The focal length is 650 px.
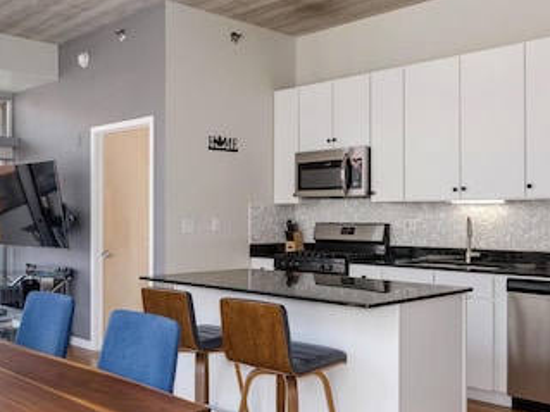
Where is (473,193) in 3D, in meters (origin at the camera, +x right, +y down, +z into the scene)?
(1.41, -0.09, 4.82)

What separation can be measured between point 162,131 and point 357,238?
193 cm

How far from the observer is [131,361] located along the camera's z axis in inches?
92.3

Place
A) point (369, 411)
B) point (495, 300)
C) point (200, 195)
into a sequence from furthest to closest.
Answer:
point (200, 195) → point (495, 300) → point (369, 411)

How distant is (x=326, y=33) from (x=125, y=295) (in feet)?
10.1

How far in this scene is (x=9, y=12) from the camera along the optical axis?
5.37 meters

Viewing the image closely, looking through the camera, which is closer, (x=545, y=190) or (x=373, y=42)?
(x=545, y=190)

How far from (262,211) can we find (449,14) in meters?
2.26

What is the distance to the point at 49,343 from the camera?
2.80 metres

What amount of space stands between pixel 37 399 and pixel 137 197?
3916mm

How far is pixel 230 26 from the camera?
5.68m

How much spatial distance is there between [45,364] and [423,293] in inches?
65.9

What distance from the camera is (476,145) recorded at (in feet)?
15.7

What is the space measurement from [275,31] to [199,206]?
190 cm

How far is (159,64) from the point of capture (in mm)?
5202

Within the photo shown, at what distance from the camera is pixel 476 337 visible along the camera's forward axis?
4546 mm

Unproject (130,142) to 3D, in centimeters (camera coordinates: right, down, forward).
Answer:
(-131, -57, 569)

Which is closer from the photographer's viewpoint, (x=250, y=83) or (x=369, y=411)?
(x=369, y=411)

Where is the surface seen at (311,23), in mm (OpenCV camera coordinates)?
(313, -1657, 5924)

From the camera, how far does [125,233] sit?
576 centimetres

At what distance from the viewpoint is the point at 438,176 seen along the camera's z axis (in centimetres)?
500

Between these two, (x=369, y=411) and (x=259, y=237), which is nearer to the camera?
(x=369, y=411)

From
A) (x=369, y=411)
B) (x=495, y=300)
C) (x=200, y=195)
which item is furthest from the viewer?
(x=200, y=195)
